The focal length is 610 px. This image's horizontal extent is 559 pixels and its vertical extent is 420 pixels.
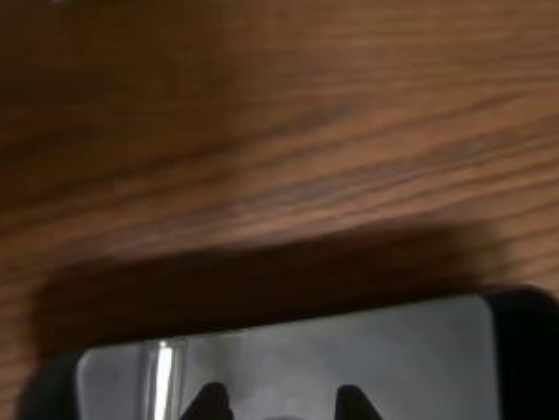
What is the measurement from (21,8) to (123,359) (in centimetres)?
13.2

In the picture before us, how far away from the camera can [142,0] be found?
22.2 cm

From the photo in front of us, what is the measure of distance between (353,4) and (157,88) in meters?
0.083

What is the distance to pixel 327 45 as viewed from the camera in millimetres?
234

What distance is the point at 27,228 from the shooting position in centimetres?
21.7

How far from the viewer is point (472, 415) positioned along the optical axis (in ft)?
0.804

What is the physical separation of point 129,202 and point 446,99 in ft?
0.428

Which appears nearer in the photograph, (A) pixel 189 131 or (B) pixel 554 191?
(A) pixel 189 131

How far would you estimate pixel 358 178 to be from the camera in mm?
236

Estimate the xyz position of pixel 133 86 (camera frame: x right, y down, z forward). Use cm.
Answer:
(-5.4, -4.5, 22.2)

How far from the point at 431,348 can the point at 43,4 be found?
19.6cm

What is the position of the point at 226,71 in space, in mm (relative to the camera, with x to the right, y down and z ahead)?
(-20, -52, 228)

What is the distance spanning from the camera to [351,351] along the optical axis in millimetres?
236

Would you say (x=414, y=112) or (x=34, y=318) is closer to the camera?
(x=34, y=318)

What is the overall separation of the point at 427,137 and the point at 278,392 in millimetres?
116

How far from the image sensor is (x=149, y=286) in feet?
0.735

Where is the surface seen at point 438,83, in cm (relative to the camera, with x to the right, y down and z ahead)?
(6.4, -5.1, 24.1)

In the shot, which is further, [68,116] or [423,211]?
[423,211]

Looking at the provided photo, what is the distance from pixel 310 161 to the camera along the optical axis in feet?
0.764

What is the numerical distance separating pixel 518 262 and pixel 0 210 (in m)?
0.202

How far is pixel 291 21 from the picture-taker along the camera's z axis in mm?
231
